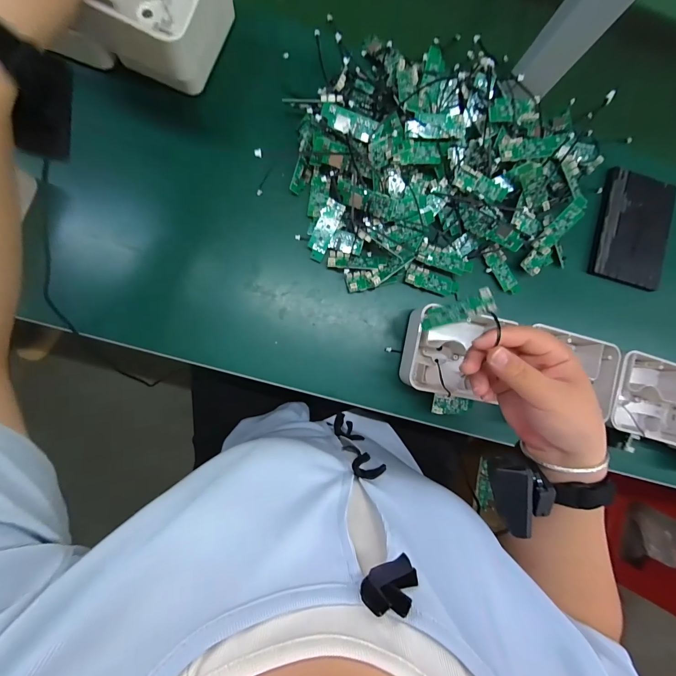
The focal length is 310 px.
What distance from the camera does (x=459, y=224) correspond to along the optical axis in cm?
39.4

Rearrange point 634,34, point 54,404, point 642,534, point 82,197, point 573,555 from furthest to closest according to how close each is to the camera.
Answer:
point 642,534
point 634,34
point 54,404
point 82,197
point 573,555

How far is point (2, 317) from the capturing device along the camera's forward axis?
0.248 m

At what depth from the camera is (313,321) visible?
0.385 meters

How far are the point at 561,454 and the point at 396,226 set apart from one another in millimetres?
284

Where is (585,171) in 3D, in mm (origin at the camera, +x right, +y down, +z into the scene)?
(328, -222, 418)

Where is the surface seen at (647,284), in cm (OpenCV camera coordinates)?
(41.2, -7.1, 41.9)

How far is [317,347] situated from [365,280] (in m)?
0.100

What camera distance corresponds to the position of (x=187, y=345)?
0.382m

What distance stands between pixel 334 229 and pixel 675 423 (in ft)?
1.665

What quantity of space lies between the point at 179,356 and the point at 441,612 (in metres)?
0.345

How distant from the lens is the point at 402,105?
341 millimetres

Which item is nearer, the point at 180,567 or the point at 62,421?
the point at 180,567

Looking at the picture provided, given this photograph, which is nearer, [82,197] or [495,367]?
[495,367]

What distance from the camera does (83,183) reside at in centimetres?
36.4

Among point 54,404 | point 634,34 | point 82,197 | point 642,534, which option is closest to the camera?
point 82,197

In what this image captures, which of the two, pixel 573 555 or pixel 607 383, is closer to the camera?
pixel 573 555

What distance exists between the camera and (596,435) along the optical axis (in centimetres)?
25.7

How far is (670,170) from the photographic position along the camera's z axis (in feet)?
2.864

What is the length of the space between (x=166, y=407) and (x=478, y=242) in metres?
0.778

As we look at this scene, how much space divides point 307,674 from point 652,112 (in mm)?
1458

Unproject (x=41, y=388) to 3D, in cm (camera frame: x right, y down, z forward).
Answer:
(-55.3, 9.3, 58.8)

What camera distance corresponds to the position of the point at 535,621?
20.6 cm
